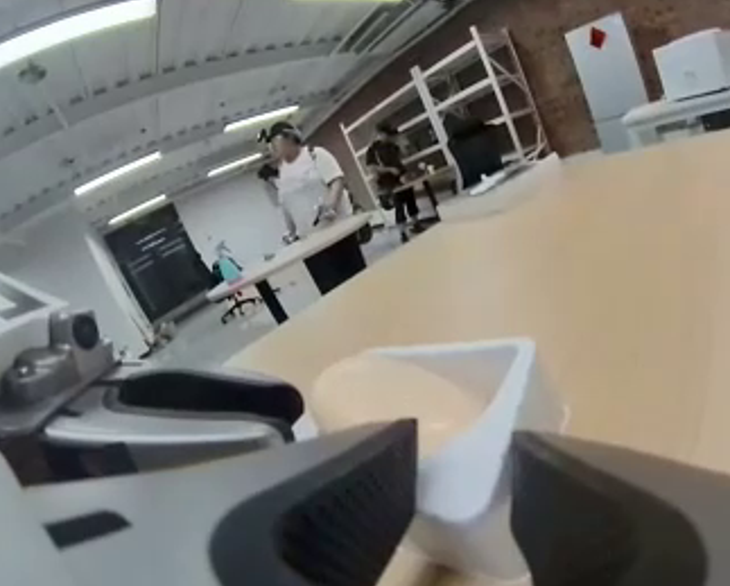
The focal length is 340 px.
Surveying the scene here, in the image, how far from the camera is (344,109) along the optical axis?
549.6 centimetres

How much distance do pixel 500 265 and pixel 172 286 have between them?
26.626 feet

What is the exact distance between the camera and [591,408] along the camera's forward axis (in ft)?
0.47

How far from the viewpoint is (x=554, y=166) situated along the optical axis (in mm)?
634

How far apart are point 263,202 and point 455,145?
15.886ft

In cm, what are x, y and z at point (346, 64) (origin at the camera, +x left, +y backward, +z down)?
(44.5, -469.0, -349.9)

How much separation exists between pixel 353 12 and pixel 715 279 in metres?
4.53

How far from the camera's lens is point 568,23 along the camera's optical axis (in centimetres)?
238.3

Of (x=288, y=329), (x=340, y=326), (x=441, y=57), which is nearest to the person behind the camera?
(x=340, y=326)

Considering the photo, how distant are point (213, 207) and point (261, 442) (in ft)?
23.09

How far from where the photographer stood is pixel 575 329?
199 millimetres

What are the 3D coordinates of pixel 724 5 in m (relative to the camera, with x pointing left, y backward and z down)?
(-2.813, -1.163, -2.401)

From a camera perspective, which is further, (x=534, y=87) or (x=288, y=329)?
(x=534, y=87)

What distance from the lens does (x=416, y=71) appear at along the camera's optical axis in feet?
11.40

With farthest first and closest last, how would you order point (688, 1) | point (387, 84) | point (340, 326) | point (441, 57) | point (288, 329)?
point (387, 84) > point (441, 57) > point (688, 1) > point (288, 329) > point (340, 326)

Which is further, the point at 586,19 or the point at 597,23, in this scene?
the point at 586,19

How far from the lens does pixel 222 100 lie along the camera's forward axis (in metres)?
4.53

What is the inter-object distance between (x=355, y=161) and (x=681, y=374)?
563.2 centimetres

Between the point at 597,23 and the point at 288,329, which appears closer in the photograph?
the point at 288,329

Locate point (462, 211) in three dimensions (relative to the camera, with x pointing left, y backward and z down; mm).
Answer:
(-187, -632, -160)

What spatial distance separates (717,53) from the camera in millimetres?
649

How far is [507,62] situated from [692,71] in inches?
115.90

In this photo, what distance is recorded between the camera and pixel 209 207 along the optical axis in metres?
6.32
